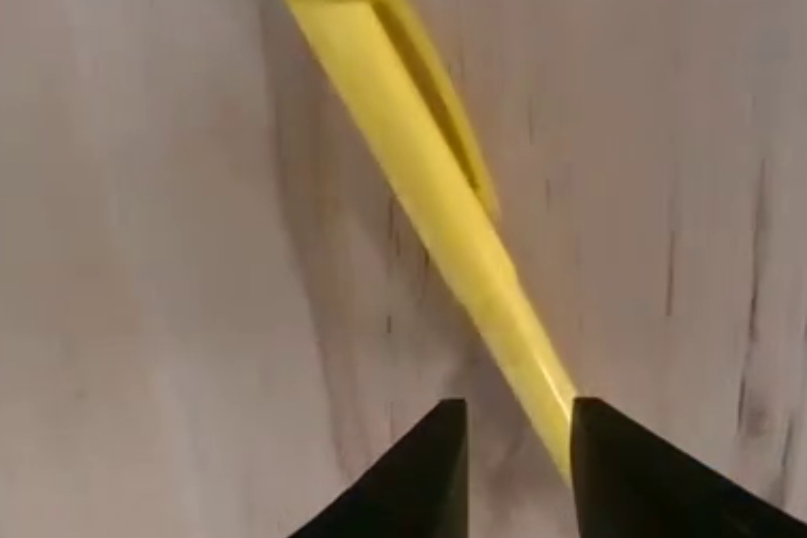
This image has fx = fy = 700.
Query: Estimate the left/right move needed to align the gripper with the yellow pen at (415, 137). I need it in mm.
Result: left: 18 mm
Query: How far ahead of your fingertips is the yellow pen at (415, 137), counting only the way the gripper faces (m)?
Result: 0.016 m
